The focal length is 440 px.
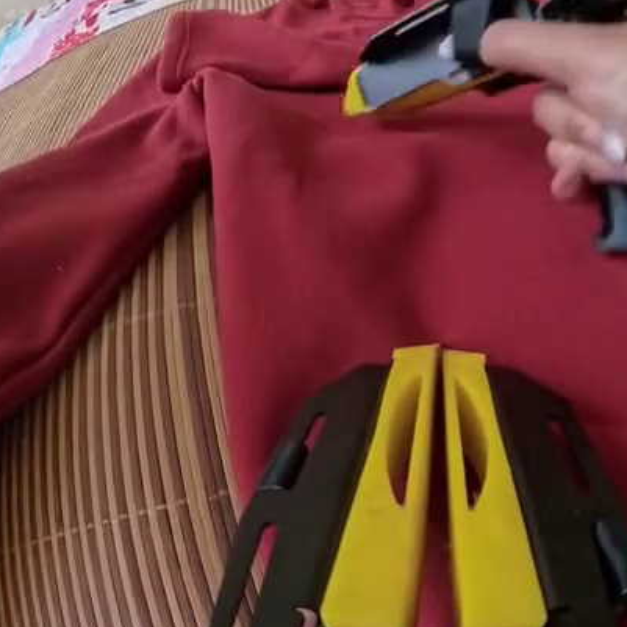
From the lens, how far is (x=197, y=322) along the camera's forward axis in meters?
0.217

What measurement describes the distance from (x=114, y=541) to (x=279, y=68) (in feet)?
1.108

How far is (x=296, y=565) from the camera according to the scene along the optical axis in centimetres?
6.9

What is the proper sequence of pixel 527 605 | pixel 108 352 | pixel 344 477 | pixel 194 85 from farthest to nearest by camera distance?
pixel 194 85, pixel 108 352, pixel 344 477, pixel 527 605

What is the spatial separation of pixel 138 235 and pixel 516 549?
259 mm

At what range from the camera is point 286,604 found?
0.063 meters

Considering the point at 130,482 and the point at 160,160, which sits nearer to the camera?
the point at 130,482

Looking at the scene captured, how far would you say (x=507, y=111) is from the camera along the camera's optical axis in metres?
0.257

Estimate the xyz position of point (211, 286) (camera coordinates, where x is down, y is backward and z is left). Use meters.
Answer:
(-0.014, -0.229, 0.052)

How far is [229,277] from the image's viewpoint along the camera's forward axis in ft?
0.634

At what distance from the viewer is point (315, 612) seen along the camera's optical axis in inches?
2.42

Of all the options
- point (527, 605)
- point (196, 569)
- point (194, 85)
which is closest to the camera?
point (527, 605)

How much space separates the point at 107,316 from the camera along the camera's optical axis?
23.7 cm

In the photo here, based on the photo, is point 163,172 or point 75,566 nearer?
point 75,566

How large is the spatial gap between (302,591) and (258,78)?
36.0 centimetres

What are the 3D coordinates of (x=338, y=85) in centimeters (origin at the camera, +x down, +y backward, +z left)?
(-17.6, -32.2, -1.1)

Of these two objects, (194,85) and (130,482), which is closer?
(130,482)

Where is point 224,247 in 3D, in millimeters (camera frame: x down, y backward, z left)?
(-30, -203, 41)

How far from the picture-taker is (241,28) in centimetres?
38.7

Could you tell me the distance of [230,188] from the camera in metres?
0.225

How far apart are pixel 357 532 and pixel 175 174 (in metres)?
0.257

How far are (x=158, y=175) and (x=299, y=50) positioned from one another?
0.165 metres

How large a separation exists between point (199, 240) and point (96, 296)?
0.066 meters
